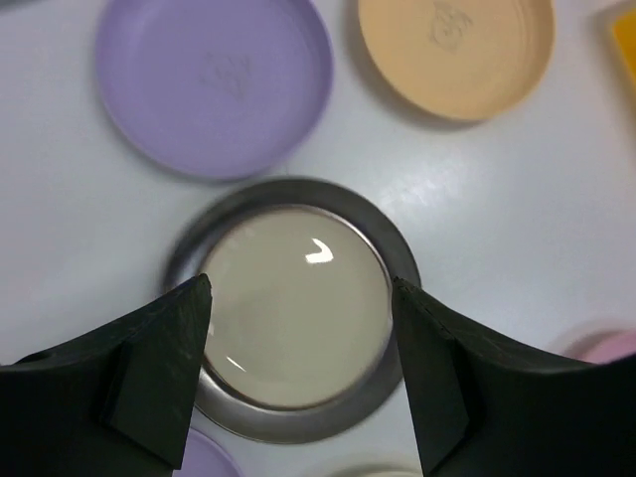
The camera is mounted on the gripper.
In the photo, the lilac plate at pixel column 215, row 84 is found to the left of the gripper.
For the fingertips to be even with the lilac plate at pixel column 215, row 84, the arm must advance 25 centimeters.
